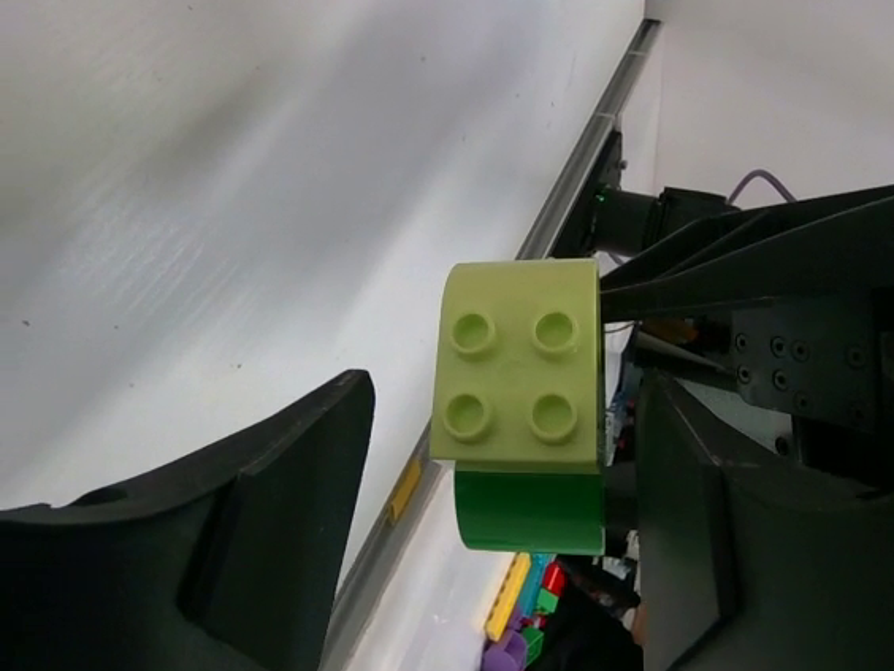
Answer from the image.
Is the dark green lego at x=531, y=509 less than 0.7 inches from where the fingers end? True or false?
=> False.
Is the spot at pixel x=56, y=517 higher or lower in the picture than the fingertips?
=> Lower.
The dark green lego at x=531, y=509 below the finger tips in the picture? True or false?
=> True.
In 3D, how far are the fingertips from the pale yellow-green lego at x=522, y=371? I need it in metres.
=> 0.031
